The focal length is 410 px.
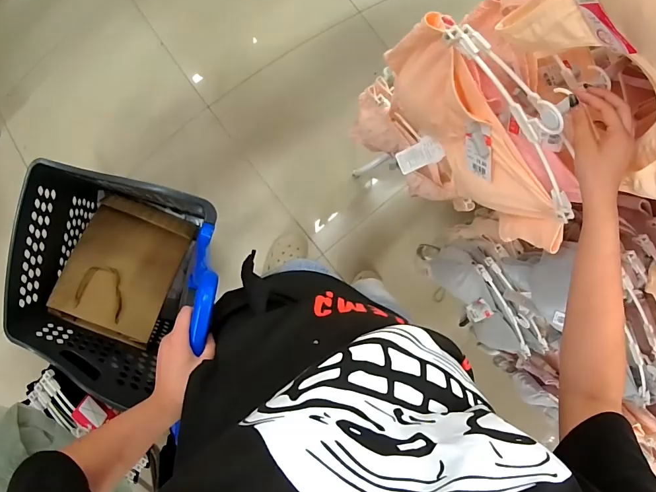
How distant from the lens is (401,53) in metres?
0.497

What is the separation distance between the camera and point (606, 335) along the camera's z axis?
31.6 cm

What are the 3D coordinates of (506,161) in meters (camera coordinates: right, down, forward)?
(0.220, -0.111, 0.473)

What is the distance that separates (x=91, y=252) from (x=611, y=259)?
1.109 m

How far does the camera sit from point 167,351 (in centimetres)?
39.3

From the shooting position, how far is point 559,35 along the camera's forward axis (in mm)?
290

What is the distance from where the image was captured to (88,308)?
2.743 ft

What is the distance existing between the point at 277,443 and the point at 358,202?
1.246 m

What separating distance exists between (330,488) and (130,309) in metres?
0.844

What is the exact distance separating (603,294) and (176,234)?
981mm

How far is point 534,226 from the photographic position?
0.495 metres

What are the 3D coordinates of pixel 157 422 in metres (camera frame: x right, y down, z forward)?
(-0.173, 0.161, 0.344)

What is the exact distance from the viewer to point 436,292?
1.414 metres

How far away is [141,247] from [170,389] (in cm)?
71.2

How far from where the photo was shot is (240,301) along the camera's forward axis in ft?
1.418

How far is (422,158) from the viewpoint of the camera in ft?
2.045

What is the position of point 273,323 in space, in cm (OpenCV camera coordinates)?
(-5.2, 7.0, 37.5)
